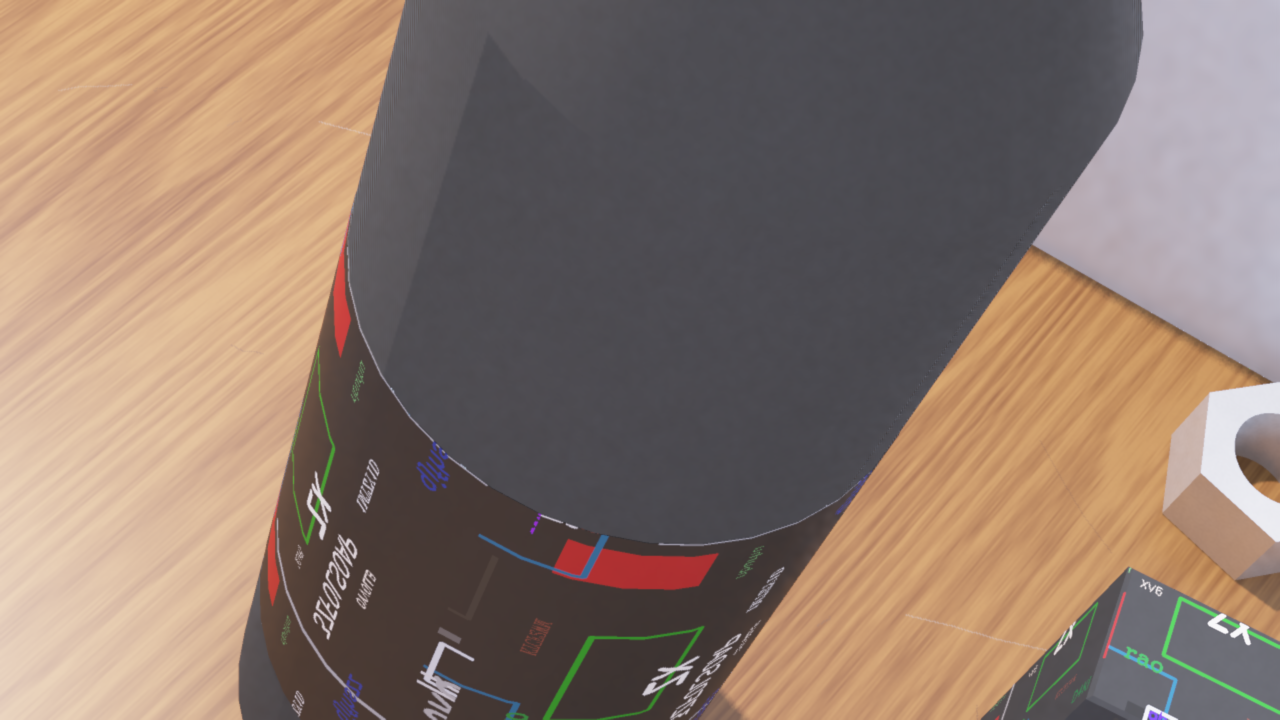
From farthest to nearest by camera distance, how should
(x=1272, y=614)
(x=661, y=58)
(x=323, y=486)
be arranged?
(x=1272, y=614) > (x=323, y=486) > (x=661, y=58)

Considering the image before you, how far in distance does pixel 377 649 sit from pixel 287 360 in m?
0.139

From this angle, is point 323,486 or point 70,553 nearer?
point 323,486

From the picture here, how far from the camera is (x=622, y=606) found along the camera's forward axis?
0.339 metres

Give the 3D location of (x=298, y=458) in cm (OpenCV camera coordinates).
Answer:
(-5.6, 1.6, 38.0)

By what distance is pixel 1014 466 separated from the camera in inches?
21.02

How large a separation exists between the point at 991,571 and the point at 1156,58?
119mm

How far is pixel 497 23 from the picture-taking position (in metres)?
0.259

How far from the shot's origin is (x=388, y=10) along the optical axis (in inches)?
21.92

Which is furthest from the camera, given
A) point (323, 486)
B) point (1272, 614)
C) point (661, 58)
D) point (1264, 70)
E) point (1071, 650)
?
point (1272, 614)

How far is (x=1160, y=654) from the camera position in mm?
421

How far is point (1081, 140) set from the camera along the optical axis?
0.883 ft

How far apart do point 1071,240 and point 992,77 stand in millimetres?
316

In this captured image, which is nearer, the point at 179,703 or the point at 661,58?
the point at 661,58

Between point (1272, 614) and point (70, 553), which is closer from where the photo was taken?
point (70, 553)

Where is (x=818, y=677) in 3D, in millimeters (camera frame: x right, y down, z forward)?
(38, 67, 493)

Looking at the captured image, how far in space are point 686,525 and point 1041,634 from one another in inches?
8.47

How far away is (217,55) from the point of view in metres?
0.538

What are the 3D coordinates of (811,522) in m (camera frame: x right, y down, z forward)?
(0.025, 0.023, 0.334)

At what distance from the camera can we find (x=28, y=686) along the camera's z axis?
450mm

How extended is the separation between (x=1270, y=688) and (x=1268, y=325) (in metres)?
0.150

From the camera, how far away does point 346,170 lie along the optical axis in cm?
53.0

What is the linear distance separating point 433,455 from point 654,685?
68 mm
